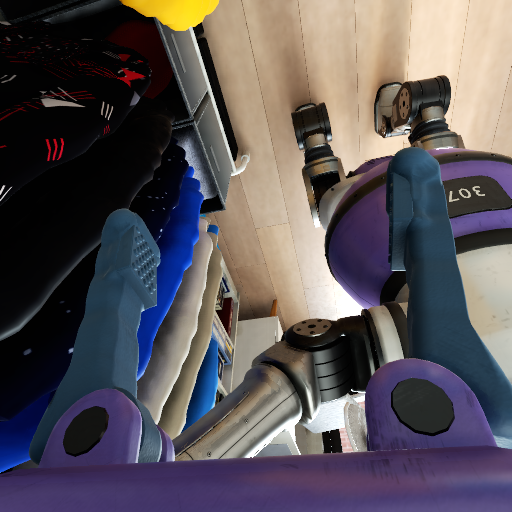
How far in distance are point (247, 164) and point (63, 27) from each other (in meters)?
0.804

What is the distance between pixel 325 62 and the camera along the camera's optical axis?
1.200 m

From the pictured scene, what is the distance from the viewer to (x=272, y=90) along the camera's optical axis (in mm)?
1268

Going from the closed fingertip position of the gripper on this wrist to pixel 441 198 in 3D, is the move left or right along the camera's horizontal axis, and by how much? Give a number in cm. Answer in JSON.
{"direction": "right", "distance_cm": 5.4}

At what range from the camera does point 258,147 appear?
1.423m

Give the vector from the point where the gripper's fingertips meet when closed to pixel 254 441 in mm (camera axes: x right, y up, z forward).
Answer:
(-4, -214, 191)

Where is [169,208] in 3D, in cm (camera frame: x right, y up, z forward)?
(-14.4, 7.9, 51.9)

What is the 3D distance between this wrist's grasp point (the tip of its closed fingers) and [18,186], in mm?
271

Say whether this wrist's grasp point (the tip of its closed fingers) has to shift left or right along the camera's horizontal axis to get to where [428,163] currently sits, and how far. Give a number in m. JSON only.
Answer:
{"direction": "right", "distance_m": 0.056}

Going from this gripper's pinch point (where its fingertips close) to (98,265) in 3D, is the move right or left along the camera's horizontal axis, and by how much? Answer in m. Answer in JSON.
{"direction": "left", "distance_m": 0.060}

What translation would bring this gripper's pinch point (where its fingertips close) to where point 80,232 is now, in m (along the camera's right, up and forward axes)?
(-0.191, 0.005, 0.202)

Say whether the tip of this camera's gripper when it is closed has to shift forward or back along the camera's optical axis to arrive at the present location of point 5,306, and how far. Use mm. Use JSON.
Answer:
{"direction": "forward", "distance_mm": 125}

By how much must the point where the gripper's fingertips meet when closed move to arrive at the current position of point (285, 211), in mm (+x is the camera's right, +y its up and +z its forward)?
(153, 214, 1508)

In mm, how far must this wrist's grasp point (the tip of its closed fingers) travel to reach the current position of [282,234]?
1617

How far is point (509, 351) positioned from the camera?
0.344 metres

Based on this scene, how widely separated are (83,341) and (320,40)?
4.520 ft

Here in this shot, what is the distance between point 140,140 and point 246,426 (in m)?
0.452

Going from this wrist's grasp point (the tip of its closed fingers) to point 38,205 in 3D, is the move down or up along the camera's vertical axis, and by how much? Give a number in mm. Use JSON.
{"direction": "up", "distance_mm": 38}

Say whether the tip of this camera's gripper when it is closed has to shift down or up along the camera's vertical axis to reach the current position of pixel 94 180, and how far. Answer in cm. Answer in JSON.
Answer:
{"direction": "up", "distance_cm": 7.7}

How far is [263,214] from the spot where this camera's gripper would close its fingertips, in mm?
1538
